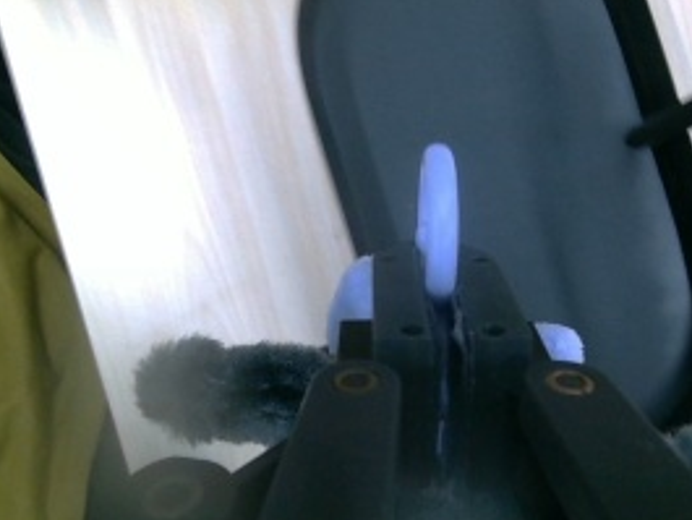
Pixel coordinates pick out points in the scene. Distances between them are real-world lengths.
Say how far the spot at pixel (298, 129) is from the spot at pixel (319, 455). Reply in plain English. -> Roughly 25.0 cm.
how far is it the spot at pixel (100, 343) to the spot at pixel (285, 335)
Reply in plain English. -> That's roughly 10.7 cm.
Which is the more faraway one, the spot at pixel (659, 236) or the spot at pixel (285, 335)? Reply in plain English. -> The spot at pixel (285, 335), I'd say.
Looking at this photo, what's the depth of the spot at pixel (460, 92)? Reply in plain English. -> 27.6 cm from the camera.
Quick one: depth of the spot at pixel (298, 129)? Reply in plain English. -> It's roughly 29.2 cm from the lens.
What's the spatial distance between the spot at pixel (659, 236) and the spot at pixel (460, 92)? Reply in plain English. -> Just about 11.8 cm.
